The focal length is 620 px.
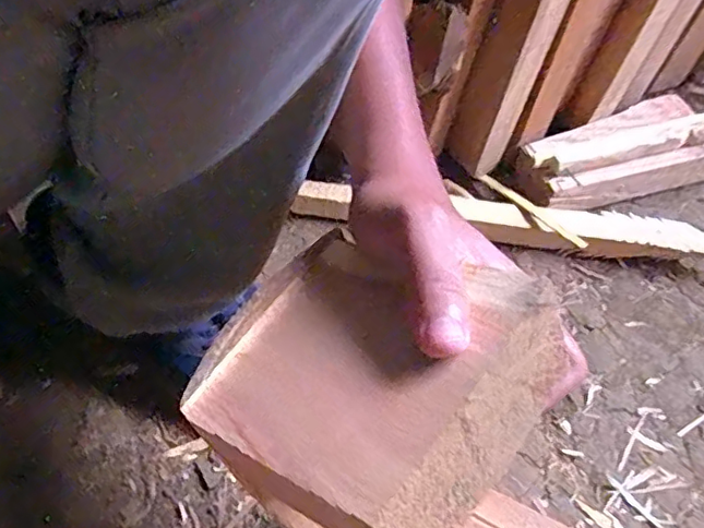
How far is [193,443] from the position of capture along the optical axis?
493 mm

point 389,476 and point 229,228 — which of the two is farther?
point 229,228

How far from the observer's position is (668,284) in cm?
59.9

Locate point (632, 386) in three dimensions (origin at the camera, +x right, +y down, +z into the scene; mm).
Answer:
(241, 108, 539)

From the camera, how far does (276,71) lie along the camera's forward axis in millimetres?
230

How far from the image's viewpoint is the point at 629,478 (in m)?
0.49

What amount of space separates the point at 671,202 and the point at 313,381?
21.98 inches

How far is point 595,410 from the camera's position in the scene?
1.717 feet

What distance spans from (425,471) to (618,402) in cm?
39.2

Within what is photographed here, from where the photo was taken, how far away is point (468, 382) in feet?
0.69

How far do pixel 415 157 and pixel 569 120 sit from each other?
41.9 centimetres

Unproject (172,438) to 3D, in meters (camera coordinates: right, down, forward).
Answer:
(-0.149, 0.144, 0.494)

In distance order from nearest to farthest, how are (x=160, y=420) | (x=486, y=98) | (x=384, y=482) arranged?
1. (x=384, y=482)
2. (x=160, y=420)
3. (x=486, y=98)

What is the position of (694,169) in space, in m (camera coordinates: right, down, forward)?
(0.349, -0.094, 0.655)

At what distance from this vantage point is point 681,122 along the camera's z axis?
2.087 feet

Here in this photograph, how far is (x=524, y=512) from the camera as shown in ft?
1.29

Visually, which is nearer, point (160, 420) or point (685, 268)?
point (160, 420)

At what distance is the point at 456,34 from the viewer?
519 mm

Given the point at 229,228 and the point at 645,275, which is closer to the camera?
the point at 229,228

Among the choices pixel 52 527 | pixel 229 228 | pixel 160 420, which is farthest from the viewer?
pixel 160 420

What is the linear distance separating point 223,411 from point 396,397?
7.3 centimetres

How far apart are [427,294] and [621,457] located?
0.36m

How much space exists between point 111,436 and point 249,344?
0.29 metres
